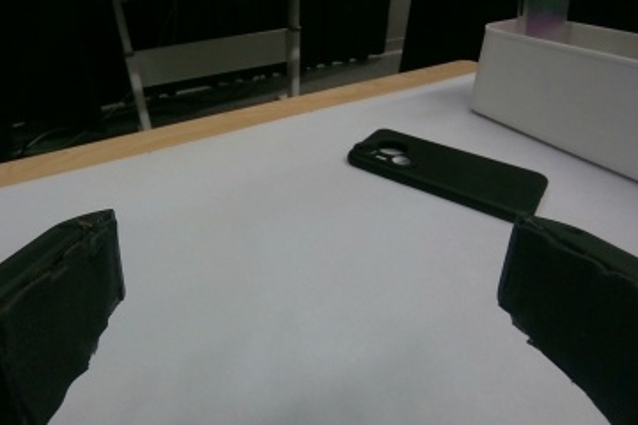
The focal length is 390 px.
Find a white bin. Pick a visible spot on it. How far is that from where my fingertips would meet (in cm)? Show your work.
Where the fingertips would meet: pixel (307, 238), depth ≈ 11.4 cm
White bin: pixel (573, 89), depth ≈ 35.5 cm
Forward = object depth - fingertip depth = 35.5 - 11.4 = 24.1 cm
Right of the fingertips ≈ 26.9 cm
Down from the fingertips ≈ -12.3 cm
Distance = √(forward² + right² + down²) = √(24.1² + 26.9² + (-12.3)²) = 38.2 cm
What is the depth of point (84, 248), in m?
0.074
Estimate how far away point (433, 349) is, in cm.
21.6
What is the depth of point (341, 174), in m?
0.360
